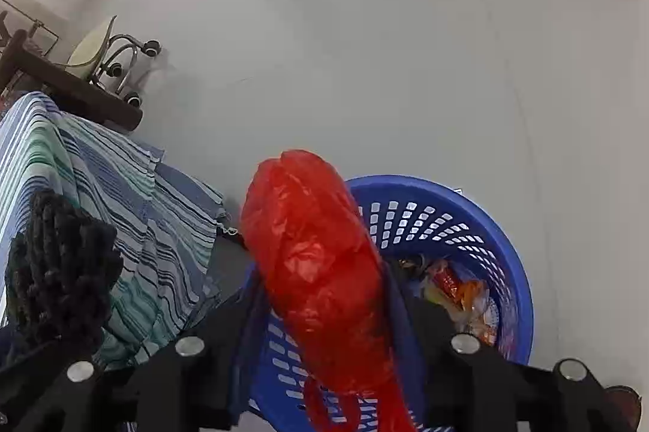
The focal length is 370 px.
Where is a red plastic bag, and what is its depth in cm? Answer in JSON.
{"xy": [307, 238], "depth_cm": 9.6}
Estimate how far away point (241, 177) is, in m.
0.756
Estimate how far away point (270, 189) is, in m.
0.111
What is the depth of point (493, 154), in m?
0.529
